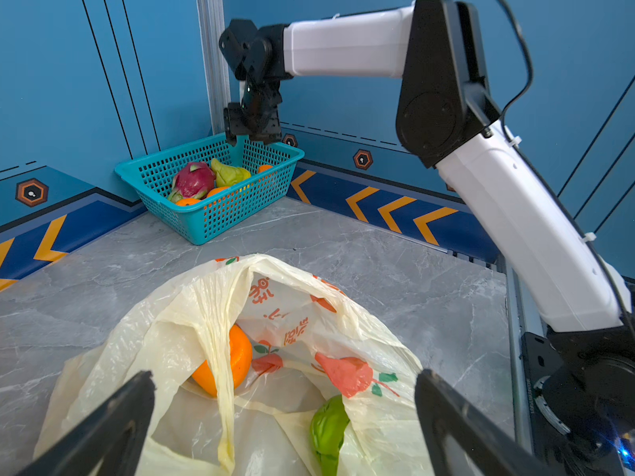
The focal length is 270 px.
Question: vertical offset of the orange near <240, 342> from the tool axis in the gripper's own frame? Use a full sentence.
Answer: The gripper's vertical error to the orange near <240, 342>, expressed in its own frame, is 16 cm down.

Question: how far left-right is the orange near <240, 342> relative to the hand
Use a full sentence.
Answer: The left/right gap between the gripper fingers and the orange near <240, 342> measures 5 cm to the left.

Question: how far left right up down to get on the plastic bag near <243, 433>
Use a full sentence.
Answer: To face the plastic bag head-on, the hand should translate 4 cm to the left and 22 cm down.

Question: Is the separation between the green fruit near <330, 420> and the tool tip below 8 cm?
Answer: no

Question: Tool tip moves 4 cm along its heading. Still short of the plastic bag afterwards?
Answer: yes

